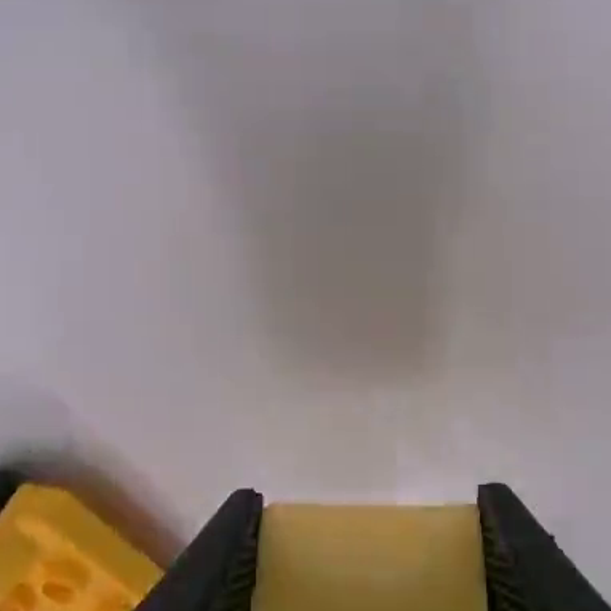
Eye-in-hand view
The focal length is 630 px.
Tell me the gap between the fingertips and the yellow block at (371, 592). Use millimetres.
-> 13 mm
